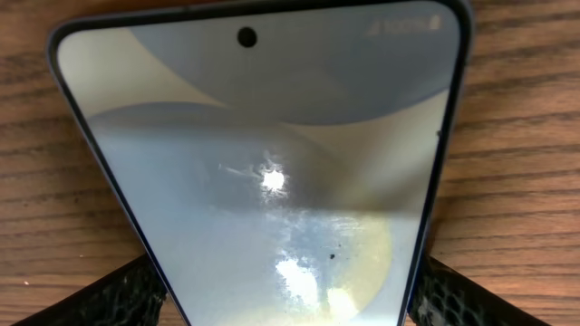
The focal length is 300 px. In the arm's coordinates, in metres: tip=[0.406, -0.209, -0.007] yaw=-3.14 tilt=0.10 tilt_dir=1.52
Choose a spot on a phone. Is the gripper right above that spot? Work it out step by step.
Phone: pixel (265, 108)
Spot straight below the gripper: (287, 268)
Gap right in the picture ≈ -0.005 m
Gap up in the picture ≈ 0.059 m
Picture right, in the arm's axes = (cos(yaw), sin(yaw)) = (cos(-3.14), sin(-3.14)) = (-1.000, -0.002)
Picture up, in the arm's axes = (-sin(yaw), cos(yaw)) = (0.002, -1.000)
Move = gap right · picture right + gap up · picture up = -0.005 · (-1.000, -0.002) + 0.059 · (0.002, -1.000) = (0.005, -0.059) m
New position = tip + move = (0.406, -0.209) + (0.005, -0.059) = (0.411, -0.268) m
Distance to move = √(0.005² + (-0.059)²) = 0.059 m
Lined up (within 0.02 m)? 0.059 ≥ 0.02, so no
